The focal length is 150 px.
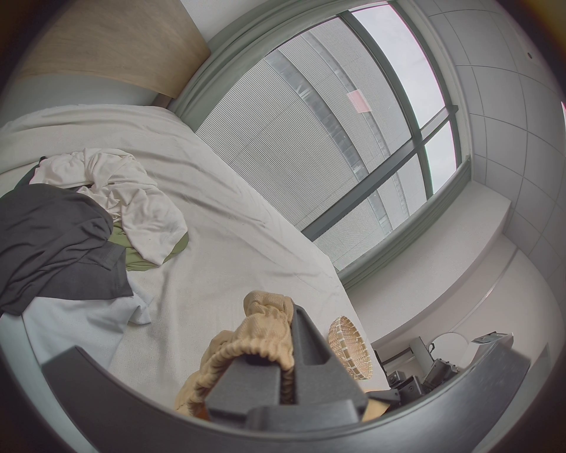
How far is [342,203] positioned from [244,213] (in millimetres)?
1070

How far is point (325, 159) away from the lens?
3.968 feet

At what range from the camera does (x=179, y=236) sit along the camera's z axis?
299mm

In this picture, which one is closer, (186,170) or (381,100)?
(186,170)

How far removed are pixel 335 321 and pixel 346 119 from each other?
4.603 feet

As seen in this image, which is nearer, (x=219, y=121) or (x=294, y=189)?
(x=219, y=121)

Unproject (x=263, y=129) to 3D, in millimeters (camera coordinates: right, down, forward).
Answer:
(-138, -717, 1012)

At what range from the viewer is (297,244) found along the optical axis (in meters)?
1.041

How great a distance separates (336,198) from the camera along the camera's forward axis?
4.682ft

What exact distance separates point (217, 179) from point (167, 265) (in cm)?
53.3

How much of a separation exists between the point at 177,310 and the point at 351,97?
160.0 centimetres

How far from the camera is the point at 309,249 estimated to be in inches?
47.35

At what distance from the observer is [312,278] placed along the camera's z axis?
2.684ft

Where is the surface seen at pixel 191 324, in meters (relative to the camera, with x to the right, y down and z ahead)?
(-0.160, 0.172, 0.214)

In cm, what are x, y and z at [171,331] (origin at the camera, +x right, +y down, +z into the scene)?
(-17.7, 16.6, 17.9)

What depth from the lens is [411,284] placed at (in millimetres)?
1385

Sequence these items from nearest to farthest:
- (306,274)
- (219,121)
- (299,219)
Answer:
(306,274) < (219,121) < (299,219)

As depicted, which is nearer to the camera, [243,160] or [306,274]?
[306,274]

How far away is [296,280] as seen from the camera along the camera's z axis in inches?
25.13

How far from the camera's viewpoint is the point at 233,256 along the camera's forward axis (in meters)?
0.433

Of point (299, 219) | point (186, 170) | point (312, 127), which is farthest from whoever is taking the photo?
point (299, 219)

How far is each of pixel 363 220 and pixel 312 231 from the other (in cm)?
56.4

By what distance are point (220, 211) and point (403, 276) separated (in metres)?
2.076
